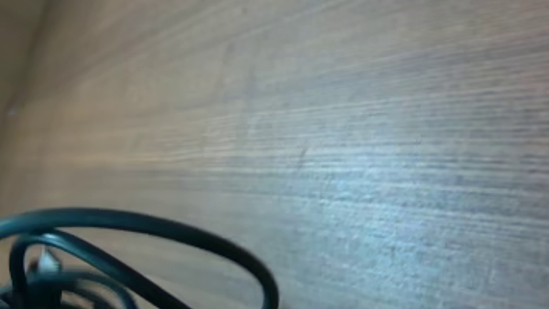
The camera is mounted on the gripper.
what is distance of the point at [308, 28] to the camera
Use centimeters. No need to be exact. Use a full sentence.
The distance from the camera to the point at [308, 28] is 32 centimeters.
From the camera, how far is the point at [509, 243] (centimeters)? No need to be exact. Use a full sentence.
The camera sees the point at [509, 243] at a depth of 20 centimeters.
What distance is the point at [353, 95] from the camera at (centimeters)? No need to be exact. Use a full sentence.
The distance between the lens and the point at [353, 95] is 28 centimeters.
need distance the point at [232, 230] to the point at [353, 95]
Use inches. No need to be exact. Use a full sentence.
The distance from the point at [232, 230] to the point at [353, 95] is 4 inches.
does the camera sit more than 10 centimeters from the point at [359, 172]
Yes
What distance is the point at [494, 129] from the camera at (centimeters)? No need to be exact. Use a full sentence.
The distance between the lens and the point at [494, 129] is 22 centimeters.
